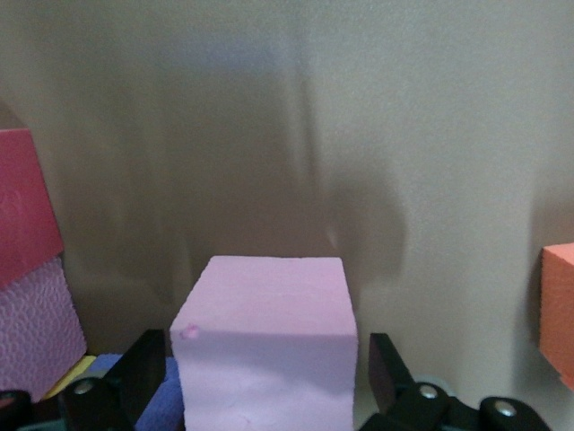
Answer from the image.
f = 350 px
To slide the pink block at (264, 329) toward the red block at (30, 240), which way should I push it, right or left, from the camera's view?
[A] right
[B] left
B
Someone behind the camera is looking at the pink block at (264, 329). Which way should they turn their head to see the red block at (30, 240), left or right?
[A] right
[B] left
B
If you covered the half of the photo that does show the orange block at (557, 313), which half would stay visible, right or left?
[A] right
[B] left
B
